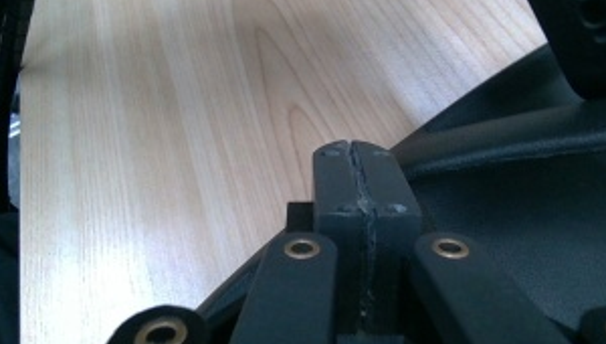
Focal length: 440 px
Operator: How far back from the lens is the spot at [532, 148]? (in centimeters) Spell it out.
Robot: Nine centimetres
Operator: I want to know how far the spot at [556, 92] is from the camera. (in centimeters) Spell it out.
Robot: Fourteen centimetres
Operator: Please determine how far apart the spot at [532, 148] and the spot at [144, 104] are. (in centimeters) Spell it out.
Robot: Seventeen centimetres
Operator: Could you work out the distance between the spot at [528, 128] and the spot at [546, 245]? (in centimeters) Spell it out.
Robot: Four centimetres
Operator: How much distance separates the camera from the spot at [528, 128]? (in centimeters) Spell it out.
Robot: Nine centimetres
